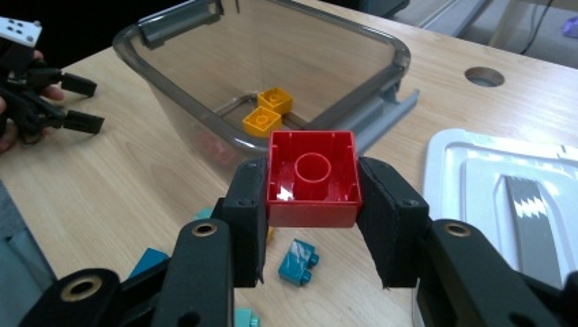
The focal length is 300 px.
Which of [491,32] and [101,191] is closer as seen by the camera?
[101,191]

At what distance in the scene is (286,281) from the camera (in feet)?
0.80

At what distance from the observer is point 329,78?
0.31 meters

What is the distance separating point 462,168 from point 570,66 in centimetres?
181.1

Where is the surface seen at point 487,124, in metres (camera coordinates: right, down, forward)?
(0.235, -0.045, 0.346)

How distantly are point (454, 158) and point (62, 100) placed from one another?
1.648 feet

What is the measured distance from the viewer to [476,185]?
0.924ft

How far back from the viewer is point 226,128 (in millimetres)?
178

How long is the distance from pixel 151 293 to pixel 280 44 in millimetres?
316

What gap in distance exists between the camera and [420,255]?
2.74 inches

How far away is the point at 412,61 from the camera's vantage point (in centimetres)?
44.3

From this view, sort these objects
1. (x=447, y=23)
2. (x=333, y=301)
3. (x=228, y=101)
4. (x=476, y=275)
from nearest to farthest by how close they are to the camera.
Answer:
(x=476, y=275)
(x=333, y=301)
(x=228, y=101)
(x=447, y=23)

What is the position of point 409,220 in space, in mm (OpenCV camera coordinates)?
(28, 13, 68)

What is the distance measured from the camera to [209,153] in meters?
0.28

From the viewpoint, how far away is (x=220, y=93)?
0.39 m

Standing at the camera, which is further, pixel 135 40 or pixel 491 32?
pixel 491 32

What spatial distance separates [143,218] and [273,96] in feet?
0.65
